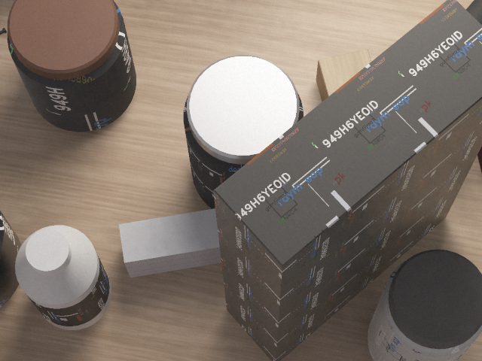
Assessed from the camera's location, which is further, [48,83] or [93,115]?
[93,115]

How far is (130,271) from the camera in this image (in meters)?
0.935

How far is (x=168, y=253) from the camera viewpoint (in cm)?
91.2

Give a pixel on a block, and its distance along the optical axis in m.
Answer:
[170,243], 0.915 m

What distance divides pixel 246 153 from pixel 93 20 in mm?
164

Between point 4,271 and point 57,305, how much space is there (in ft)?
0.206

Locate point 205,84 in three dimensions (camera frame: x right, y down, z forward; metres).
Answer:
(-0.025, -0.068, 0.853)

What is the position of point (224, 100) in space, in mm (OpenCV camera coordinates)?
(-11, -57, 849)

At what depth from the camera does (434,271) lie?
79.8 centimetres

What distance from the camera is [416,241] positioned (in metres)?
0.950

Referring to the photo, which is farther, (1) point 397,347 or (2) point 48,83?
(2) point 48,83

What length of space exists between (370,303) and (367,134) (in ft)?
0.986

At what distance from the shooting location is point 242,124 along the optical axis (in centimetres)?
84.3

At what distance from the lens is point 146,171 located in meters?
0.982

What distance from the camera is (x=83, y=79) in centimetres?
90.0

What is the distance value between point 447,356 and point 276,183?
223mm

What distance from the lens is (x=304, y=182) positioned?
26.08 inches

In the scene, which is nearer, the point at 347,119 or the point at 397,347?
the point at 347,119
